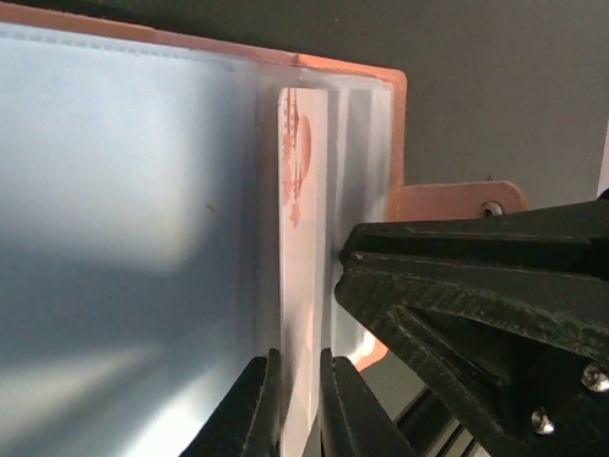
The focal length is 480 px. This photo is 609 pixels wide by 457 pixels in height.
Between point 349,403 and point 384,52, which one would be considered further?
point 384,52

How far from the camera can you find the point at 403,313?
13.1 cm

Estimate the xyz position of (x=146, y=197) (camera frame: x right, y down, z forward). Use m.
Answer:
(-0.026, -0.005, 0.078)

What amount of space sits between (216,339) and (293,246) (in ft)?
0.080

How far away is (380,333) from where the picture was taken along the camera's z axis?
13.3 centimetres

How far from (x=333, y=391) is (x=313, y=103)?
0.056 metres

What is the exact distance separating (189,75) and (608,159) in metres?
0.678

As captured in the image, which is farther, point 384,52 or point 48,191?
point 384,52

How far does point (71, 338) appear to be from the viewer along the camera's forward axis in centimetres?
7.1

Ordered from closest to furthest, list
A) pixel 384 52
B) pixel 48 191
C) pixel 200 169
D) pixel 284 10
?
pixel 48 191
pixel 200 169
pixel 284 10
pixel 384 52

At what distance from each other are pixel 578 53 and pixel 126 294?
0.418m

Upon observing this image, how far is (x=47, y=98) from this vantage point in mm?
64

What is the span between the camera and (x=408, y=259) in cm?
12.5

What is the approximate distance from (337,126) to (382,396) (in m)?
0.122

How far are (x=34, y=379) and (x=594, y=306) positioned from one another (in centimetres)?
11.0

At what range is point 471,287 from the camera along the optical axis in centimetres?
11.5

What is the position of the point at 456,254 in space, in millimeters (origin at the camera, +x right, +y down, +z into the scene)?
(42, 7, 133)

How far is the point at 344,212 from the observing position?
0.142 meters

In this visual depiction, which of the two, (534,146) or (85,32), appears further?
(534,146)

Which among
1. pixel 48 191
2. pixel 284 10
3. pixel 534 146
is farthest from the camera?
pixel 534 146

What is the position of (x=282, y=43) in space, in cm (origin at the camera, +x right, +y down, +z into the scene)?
(-0.5, -4.6, 11.8)

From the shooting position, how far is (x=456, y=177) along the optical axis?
220 mm

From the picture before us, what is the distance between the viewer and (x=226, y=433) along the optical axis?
0.206 ft
